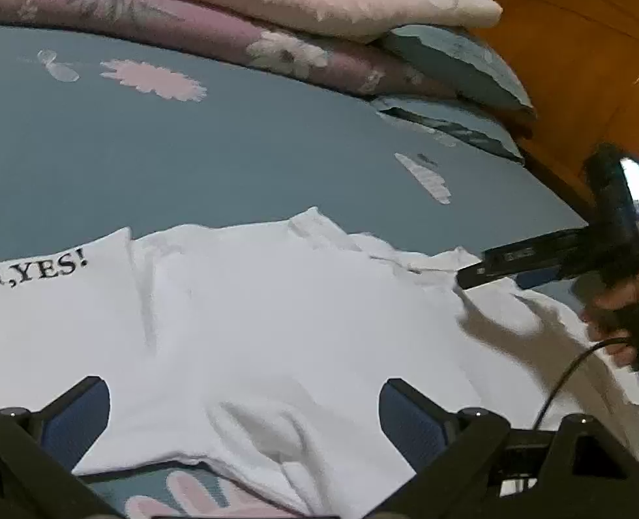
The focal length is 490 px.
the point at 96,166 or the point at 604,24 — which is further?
the point at 604,24

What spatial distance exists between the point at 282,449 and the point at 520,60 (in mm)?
1331

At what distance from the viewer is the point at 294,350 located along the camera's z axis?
0.287 metres

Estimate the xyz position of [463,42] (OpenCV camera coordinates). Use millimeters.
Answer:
(328, -470, 958)

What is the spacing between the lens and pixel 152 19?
74.0 cm

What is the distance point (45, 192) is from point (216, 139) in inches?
8.91

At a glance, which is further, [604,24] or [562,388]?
[604,24]

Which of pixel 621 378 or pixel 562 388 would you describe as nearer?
pixel 562 388

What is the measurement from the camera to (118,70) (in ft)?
1.915

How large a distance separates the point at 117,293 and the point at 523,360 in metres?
0.328

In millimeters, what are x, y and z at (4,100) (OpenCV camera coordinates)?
(-315, -167, 402)

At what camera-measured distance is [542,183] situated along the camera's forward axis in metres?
1.075

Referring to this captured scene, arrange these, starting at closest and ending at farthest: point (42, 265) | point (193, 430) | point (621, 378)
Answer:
point (193, 430) < point (42, 265) < point (621, 378)

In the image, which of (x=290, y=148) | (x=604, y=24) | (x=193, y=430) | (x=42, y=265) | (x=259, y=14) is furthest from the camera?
(x=604, y=24)

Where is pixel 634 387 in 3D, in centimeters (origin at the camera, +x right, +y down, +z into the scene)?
(36.1, 13.8, 44.9)

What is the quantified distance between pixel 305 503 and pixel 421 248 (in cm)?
32.1

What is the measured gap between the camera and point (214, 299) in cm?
29.5

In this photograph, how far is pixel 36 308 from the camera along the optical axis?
228 mm

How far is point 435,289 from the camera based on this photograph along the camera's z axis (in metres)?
0.423

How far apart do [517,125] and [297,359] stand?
1108mm

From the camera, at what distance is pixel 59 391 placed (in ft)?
0.640

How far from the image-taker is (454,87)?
3.447ft

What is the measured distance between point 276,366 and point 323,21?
795mm
